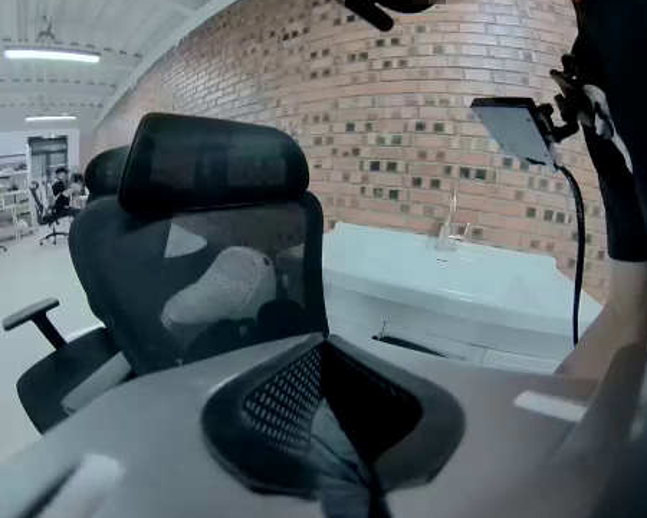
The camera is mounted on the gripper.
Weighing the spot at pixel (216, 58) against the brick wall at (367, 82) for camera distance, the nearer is the brick wall at (367, 82).
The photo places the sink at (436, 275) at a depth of 63.0 centimeters.
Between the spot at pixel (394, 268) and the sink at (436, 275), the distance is 13.1 centimeters.
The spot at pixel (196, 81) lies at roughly 127.9 centimeters from the camera.
